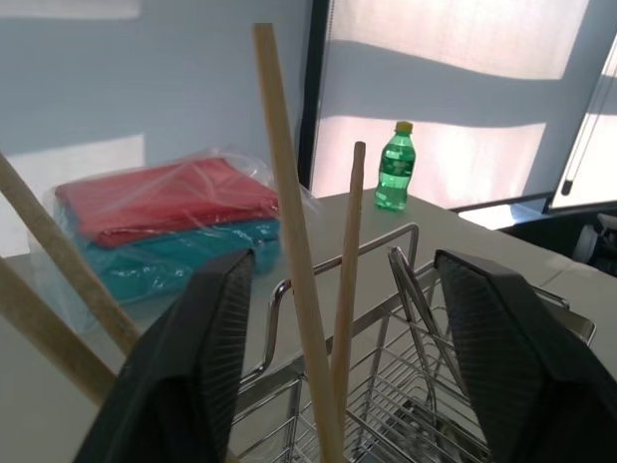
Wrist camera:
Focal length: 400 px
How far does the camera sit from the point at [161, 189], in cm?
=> 46.7 centimeters
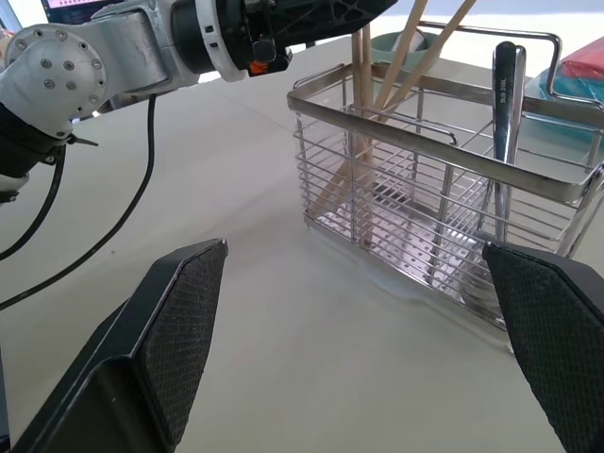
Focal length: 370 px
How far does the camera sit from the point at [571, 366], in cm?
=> 6.7 centimeters
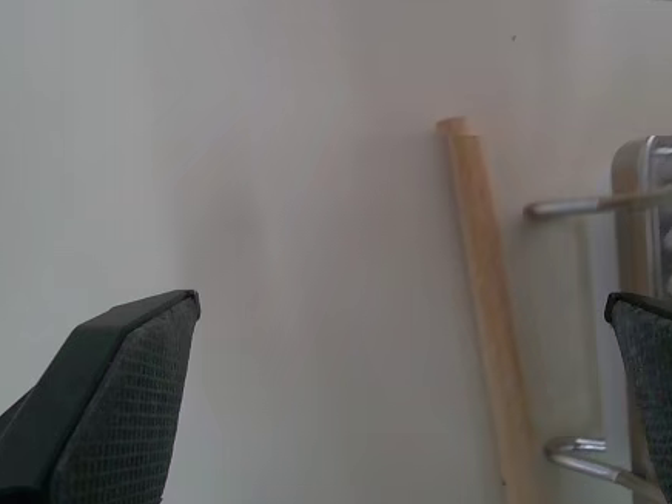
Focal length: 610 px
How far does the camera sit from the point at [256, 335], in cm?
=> 14.2 centimeters
